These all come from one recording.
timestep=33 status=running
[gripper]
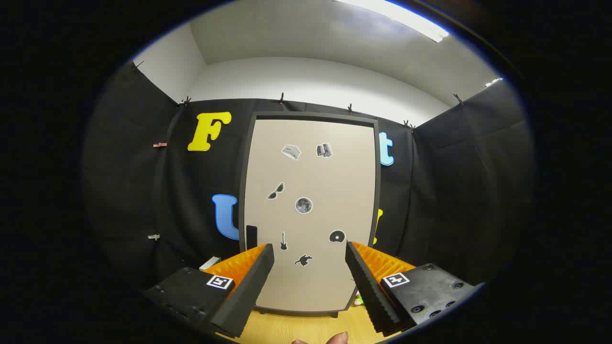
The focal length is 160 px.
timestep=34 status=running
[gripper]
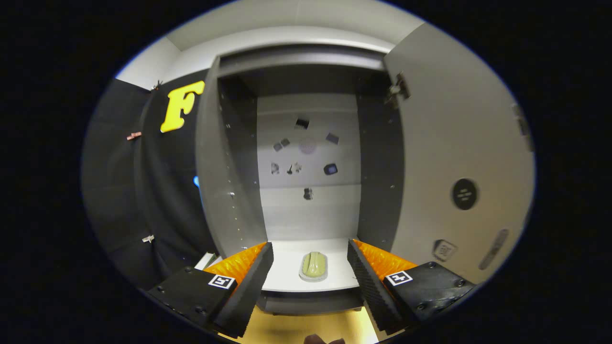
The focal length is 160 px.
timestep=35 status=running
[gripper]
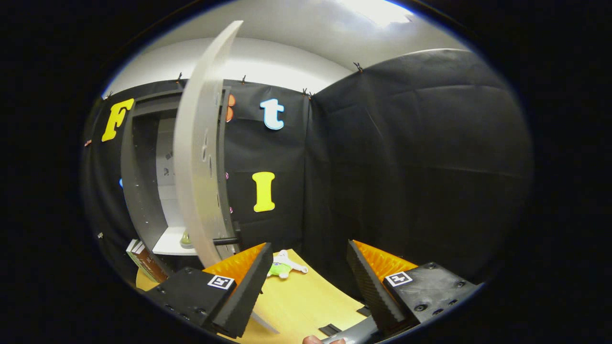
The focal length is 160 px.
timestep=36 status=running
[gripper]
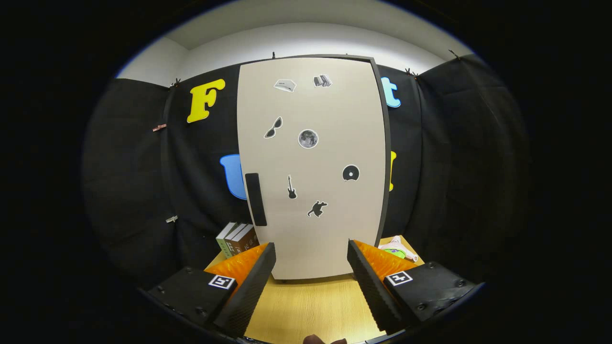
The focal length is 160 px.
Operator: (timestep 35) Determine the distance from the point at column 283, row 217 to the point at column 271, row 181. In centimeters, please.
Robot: Roughly 35.8 centimetres.
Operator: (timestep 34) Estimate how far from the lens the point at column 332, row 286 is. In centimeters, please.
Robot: Looks like 29.1 centimetres.
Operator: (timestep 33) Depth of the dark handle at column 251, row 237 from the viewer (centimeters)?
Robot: I'd say 37.8 centimetres.
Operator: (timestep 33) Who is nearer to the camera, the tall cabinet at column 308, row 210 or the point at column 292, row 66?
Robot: Pretty sure it's the tall cabinet at column 308, row 210.
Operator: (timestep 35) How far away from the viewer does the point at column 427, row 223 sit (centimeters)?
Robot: I'd say 54.6 centimetres.
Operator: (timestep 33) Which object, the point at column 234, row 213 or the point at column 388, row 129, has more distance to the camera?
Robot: It's the point at column 388, row 129.
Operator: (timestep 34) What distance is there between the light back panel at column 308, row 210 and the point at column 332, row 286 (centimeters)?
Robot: It's about 30.3 centimetres.
